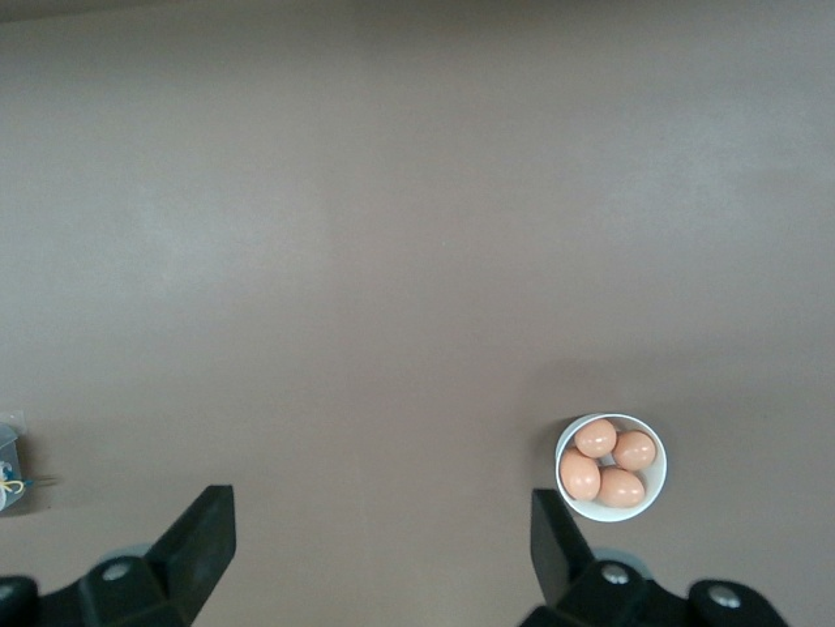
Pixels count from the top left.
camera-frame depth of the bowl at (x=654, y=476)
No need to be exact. around 54 centimetres
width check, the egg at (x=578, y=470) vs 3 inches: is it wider no
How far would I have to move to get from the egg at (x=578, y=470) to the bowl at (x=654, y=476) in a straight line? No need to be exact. around 9 centimetres
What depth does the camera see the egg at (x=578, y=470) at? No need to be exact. around 53 centimetres
